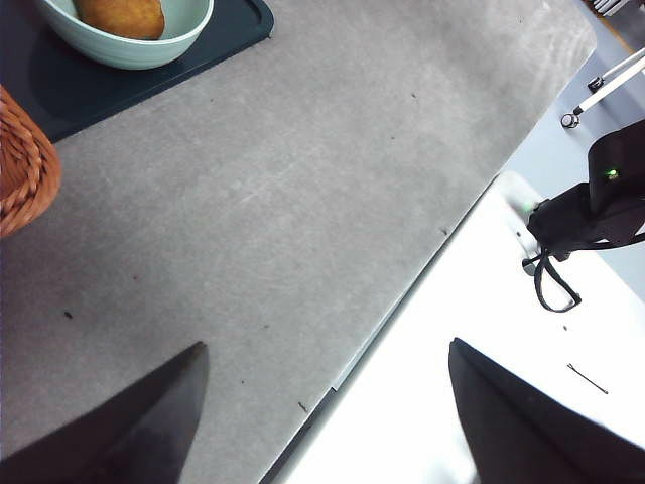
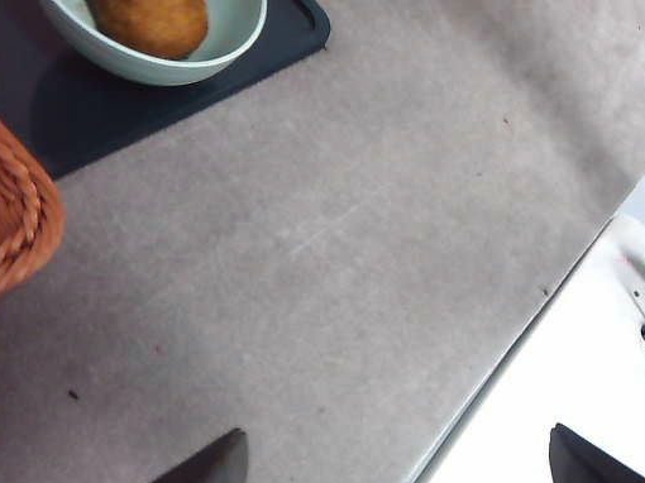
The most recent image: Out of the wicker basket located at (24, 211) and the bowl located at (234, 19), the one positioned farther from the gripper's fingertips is the bowl.
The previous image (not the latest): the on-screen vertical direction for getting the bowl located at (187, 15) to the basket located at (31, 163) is down
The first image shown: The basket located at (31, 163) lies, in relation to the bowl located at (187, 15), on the left side of it in the image.
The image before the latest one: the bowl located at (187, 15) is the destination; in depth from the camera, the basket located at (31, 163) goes farther
